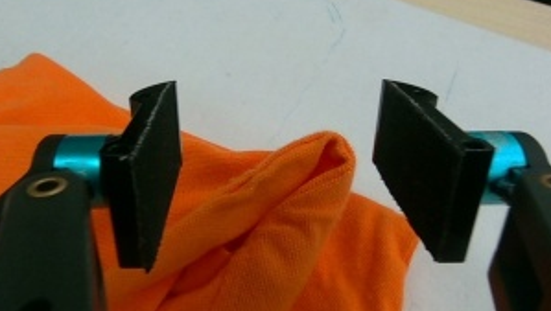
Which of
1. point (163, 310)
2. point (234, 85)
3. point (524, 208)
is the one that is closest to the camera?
point (524, 208)

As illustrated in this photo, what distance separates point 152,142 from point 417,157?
5.8cm

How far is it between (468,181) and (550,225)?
0.017 meters

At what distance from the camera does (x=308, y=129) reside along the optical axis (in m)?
0.212

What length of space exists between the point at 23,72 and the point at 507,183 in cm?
22.6

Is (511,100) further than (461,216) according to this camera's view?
Yes

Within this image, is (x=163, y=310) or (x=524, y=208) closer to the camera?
(x=524, y=208)

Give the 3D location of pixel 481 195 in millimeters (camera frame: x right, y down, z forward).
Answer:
(40, 8, 81)

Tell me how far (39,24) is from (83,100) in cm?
8.9

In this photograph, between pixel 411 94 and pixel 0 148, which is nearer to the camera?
pixel 411 94

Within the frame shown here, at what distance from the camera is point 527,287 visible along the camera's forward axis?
0.232 ft

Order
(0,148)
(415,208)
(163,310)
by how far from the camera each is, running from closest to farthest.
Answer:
(415,208) < (163,310) < (0,148)

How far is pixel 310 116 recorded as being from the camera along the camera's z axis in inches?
8.55

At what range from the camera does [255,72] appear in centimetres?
23.2

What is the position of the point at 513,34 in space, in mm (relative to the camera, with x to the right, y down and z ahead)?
(167, -86, 288)

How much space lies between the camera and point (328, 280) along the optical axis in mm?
161

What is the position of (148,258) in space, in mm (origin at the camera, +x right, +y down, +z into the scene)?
(-26, 21, 82)

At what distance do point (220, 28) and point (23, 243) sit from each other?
8.59 inches

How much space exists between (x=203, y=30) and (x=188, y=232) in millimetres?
154

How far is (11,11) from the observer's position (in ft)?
0.823

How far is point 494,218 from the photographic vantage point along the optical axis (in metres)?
0.192

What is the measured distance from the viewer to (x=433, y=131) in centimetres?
8.5

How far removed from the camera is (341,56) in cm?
24.4
